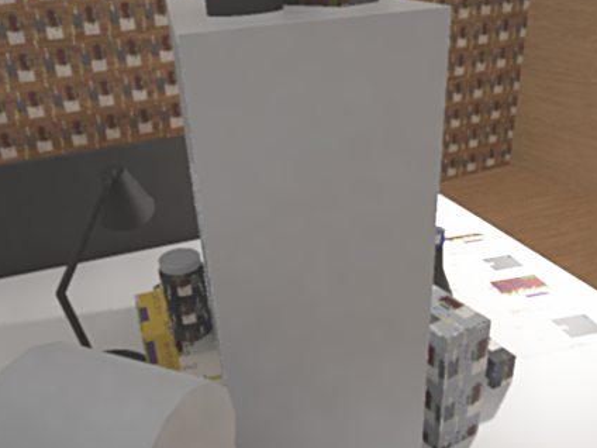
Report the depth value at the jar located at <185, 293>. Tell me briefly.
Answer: About 882mm from the camera.
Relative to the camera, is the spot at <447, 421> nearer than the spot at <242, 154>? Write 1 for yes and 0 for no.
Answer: 0
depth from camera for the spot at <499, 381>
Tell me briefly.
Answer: Close to 799mm.
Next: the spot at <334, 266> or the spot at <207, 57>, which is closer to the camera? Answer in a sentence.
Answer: It's the spot at <207, 57>.
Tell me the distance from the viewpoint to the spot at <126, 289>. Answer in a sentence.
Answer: I'd say 1093mm.
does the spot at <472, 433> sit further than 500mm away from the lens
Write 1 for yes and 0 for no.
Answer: 1
